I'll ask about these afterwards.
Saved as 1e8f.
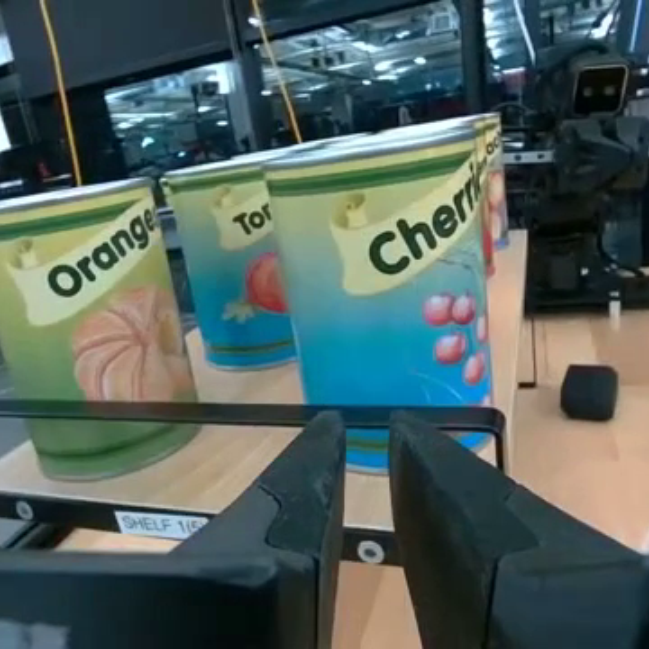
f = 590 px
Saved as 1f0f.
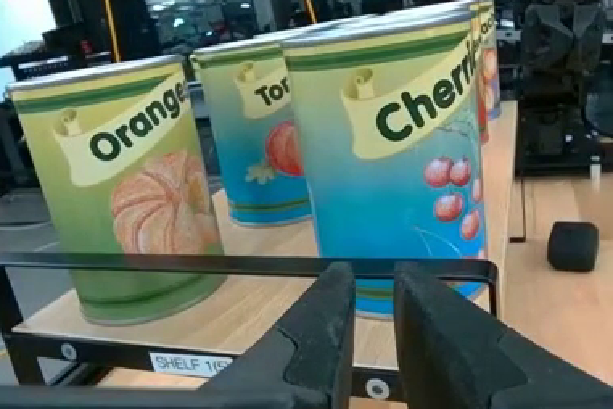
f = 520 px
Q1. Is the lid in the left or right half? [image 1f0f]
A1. left

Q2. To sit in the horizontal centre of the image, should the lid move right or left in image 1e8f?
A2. right

